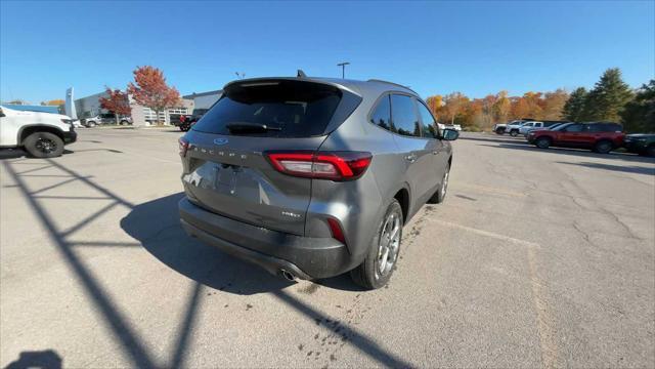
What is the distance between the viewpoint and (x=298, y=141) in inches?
74.3

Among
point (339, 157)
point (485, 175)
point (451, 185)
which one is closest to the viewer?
point (339, 157)

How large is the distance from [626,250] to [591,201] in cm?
282

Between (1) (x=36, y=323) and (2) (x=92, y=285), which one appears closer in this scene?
(1) (x=36, y=323)

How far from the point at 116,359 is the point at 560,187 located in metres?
8.90

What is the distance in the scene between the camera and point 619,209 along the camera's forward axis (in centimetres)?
536

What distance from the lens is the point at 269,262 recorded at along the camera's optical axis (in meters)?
2.01

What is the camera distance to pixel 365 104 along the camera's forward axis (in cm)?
228

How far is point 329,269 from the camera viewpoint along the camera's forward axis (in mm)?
1998

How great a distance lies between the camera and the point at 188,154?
99.4 inches

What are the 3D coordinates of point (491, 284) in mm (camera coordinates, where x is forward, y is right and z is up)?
(2754, 1576, -958)

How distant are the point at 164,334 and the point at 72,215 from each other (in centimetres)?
320

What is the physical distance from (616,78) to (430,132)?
58.0m

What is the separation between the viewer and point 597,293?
2.65m

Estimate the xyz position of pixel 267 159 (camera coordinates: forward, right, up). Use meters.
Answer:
(1.92, -0.40, 0.17)

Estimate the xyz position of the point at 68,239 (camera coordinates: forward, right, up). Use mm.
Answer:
(3312, -2995, -632)

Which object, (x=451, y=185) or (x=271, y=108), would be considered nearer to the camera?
(x=271, y=108)

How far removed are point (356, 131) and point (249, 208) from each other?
951 millimetres

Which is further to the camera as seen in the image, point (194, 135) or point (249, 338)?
point (194, 135)

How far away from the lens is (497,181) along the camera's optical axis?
7484mm

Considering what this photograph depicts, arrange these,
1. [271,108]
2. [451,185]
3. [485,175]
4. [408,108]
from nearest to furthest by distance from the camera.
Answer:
[271,108] < [408,108] < [451,185] < [485,175]

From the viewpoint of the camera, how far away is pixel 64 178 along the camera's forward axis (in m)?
6.05

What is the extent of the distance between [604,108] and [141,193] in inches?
2328
